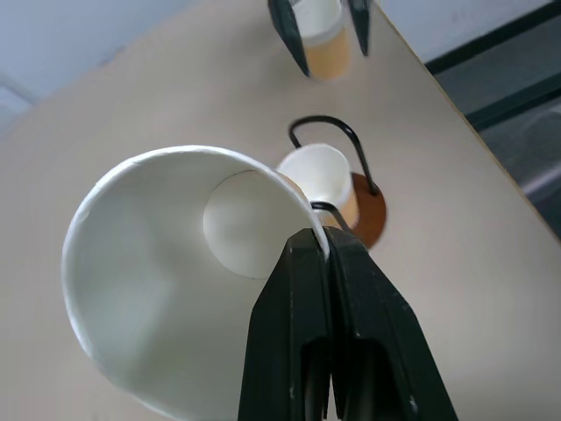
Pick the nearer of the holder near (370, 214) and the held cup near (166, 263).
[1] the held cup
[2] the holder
1
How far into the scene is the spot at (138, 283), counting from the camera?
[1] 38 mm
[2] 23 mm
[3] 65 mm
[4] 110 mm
4
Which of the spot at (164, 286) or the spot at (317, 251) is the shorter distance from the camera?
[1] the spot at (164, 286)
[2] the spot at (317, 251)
2
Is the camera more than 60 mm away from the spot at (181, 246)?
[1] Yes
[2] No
1
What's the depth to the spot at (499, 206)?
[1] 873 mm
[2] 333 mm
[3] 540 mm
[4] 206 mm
2
